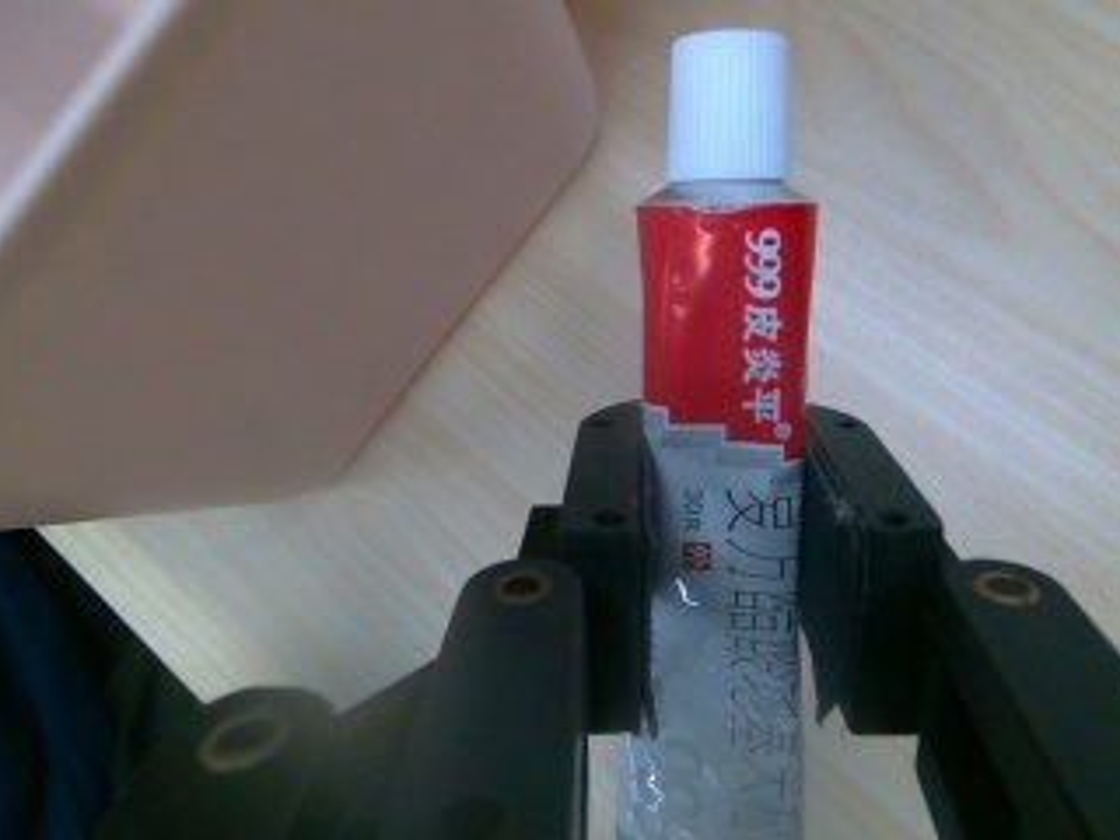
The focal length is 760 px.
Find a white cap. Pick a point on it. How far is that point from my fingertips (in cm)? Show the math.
Where the fingertips would meet: at (709, 463), depth ≈ 11.2 cm
White cap: at (726, 106), depth ≈ 8.3 cm
Forward = object depth - fingertip depth = 8.3 - 11.2 = -2.9 cm
Right of the fingertips ≈ 0.0 cm
Down from the fingertips ≈ -4.1 cm
Distance = √(forward² + right² + down²) = √((-2.9)² + 0.0² + (-4.1)²) = 5.0 cm
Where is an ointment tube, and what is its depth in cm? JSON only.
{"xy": [726, 358], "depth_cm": 8.6}
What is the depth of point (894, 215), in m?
0.194
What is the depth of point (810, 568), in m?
0.090
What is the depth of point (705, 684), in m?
0.092
